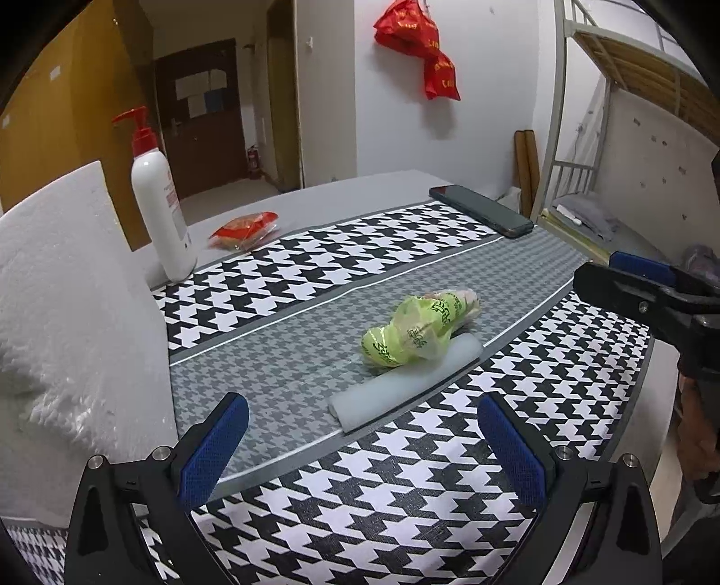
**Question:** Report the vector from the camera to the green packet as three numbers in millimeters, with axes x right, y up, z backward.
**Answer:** [33, -8, -151]

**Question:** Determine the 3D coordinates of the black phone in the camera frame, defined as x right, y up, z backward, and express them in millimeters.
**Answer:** [179, 143, -344]

